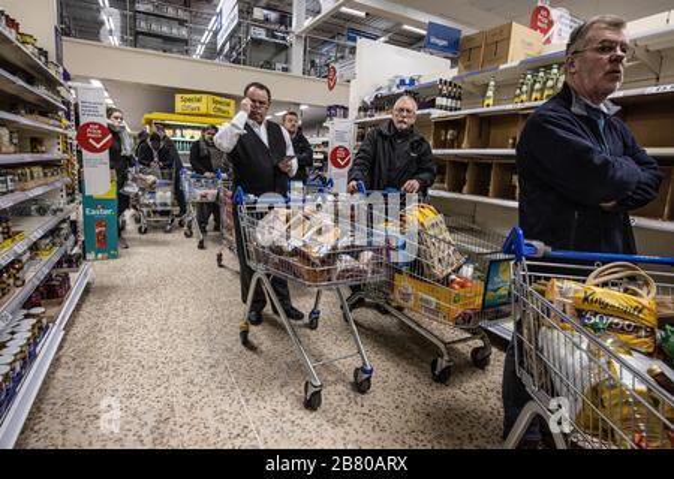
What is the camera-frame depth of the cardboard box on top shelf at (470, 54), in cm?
359.0
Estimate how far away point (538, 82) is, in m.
2.89
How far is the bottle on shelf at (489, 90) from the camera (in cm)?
343.0
